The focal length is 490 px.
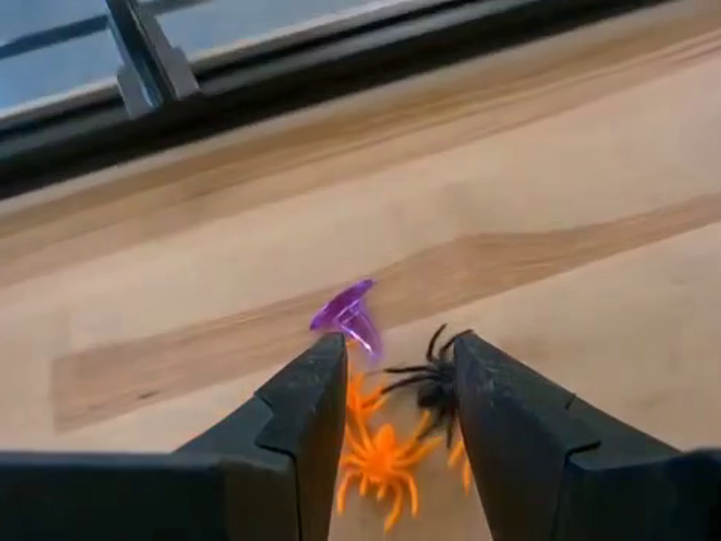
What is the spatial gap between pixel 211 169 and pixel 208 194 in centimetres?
1.1

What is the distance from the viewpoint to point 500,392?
7.8 centimetres

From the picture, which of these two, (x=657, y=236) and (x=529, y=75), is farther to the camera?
(x=529, y=75)

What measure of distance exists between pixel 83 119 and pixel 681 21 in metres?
0.238

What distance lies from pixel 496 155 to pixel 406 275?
58 millimetres

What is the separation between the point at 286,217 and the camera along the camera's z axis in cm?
17.4

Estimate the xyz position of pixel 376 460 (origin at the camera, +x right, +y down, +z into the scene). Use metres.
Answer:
(0.004, 0.054, 0.137)

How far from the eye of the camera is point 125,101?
16.5 centimetres

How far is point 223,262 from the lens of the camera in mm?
168

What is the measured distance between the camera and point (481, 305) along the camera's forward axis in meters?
0.156

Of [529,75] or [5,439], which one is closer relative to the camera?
[5,439]

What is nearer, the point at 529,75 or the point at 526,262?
the point at 526,262

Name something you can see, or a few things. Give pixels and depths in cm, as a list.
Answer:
- purple trinket (346, 313): 15.6 cm
- orange spider (380, 450): 13.8 cm
- black spider (436, 380): 14.7 cm

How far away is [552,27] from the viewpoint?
19.7 cm

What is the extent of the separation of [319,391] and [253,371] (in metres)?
0.082

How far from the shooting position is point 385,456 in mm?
137

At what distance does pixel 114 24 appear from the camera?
0.554ft

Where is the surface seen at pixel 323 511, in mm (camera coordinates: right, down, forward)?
(-6, 39, 77)
